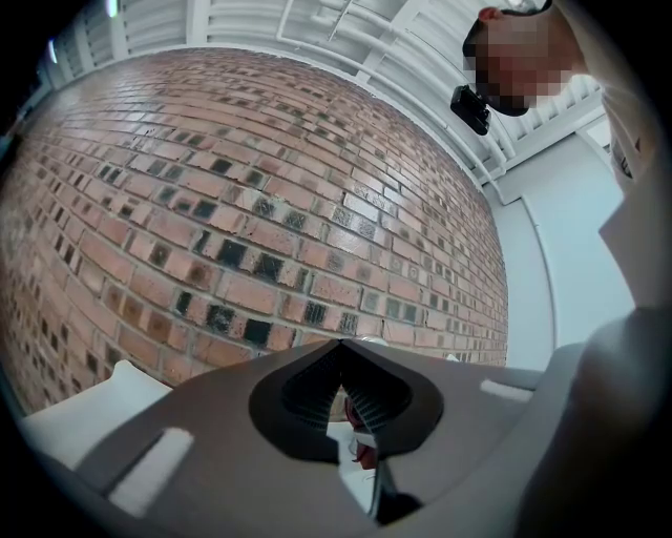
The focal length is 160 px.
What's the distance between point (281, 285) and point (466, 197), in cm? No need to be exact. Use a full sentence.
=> In the real scene, point (281, 285) and point (466, 197) are separated by 127 centimeters, point to point.
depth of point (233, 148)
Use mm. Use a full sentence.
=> From the viewpoint of this photo, point (233, 148) is 310 millimeters away.
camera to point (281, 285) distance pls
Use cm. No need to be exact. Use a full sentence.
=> The estimated depth of point (281, 285) from the camera is 30 centimeters.
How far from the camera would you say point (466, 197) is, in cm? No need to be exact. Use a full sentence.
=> From where the picture was taken, point (466, 197) is about 87 centimeters away.
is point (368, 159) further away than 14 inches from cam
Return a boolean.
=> True
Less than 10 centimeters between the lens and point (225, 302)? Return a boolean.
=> False
